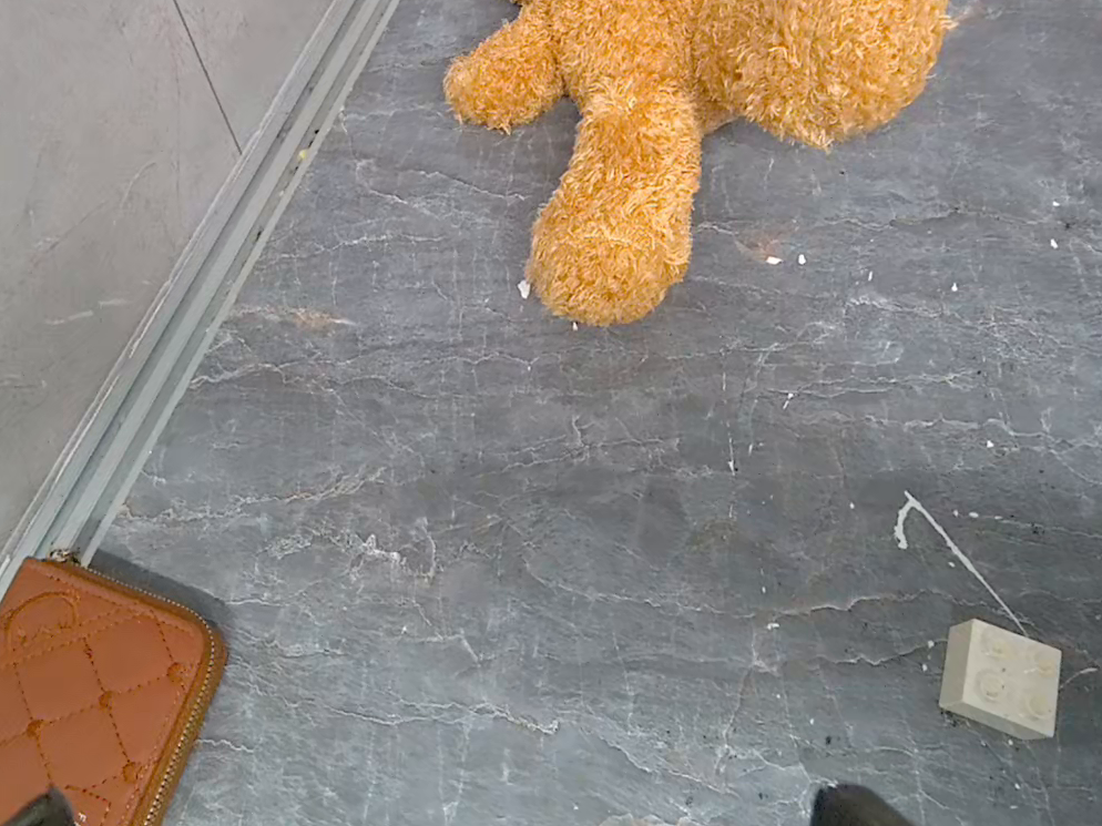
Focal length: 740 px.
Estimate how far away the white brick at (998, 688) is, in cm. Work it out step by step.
Actual size ≈ 3.6 cm
Endpoints: (985, 725), (1020, 634)
Apparent size = √((1020 − 985)² + (725 − 634)²) = 97 px
Depth = focal length × actual size / apparent size = 740 × 3.6 / 97 = 27.5 cm
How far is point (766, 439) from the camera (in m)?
0.348
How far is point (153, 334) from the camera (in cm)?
45.8
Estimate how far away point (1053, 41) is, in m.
0.426
